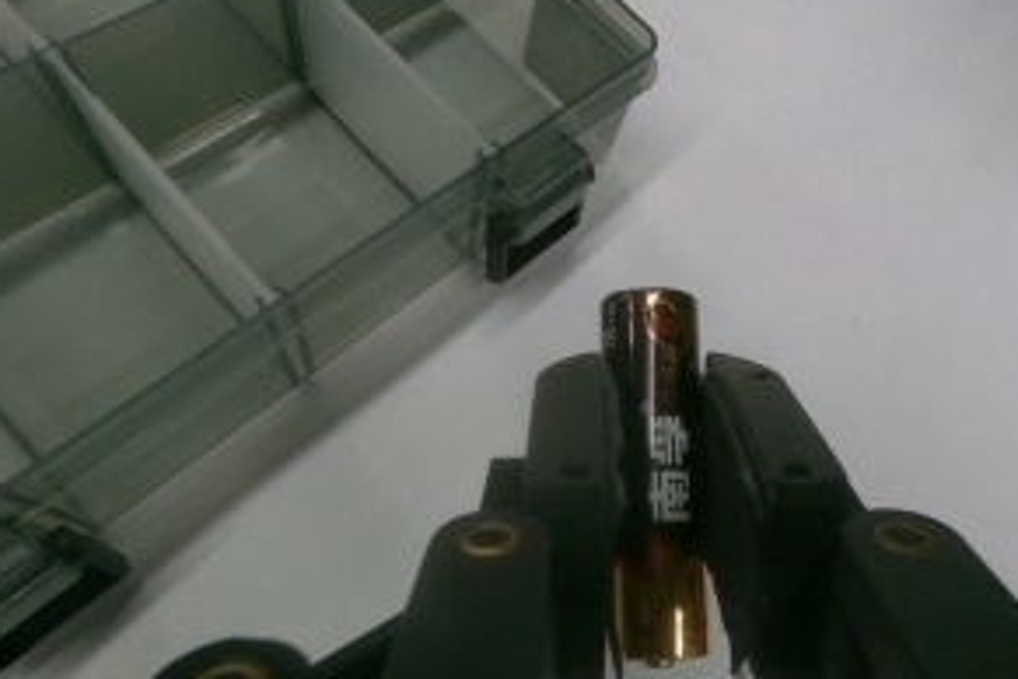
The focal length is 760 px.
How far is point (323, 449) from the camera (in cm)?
15.8
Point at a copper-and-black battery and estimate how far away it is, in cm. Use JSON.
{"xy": [648, 320], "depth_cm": 10.6}
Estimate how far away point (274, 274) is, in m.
0.169
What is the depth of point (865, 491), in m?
0.185
